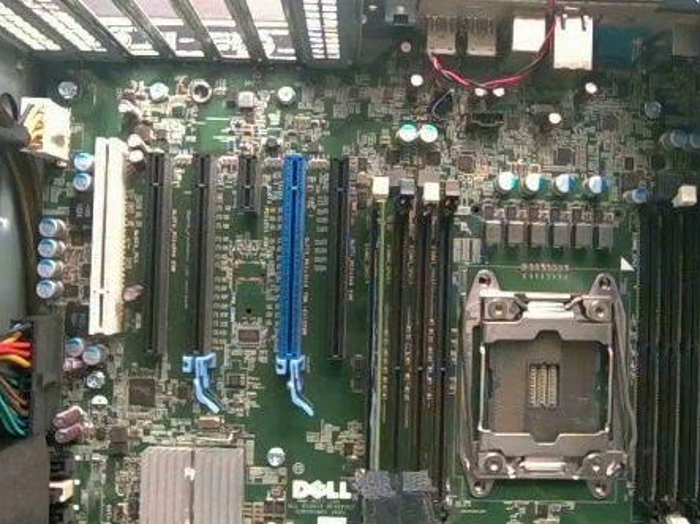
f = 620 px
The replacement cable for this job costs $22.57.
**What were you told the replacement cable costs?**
$22.57

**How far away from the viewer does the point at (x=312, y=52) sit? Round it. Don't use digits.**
twenty-seven centimetres

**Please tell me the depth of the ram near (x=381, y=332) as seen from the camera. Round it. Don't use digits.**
twenty-eight centimetres

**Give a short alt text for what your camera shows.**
A computer motherboard seen from above, with expansion slots, memory slots and an empty processor socket.

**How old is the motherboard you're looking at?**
I can't tell its age from here.

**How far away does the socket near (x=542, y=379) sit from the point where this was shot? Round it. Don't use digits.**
twenty-eight centimetres

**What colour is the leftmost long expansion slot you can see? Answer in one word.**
White

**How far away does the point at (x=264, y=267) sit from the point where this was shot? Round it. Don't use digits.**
twenty-nine centimetres

